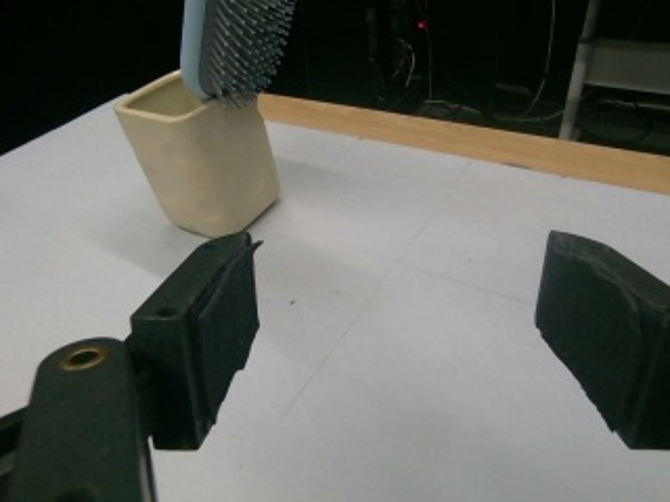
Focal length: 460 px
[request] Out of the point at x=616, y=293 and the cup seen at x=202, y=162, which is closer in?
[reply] the point at x=616, y=293
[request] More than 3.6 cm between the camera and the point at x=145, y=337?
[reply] yep
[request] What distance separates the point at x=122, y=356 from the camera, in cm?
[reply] 6.7 cm
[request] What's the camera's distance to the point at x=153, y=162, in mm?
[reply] 332 mm
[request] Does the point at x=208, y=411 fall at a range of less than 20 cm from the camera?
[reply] yep
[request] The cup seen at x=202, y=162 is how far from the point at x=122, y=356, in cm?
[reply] 26.8 cm
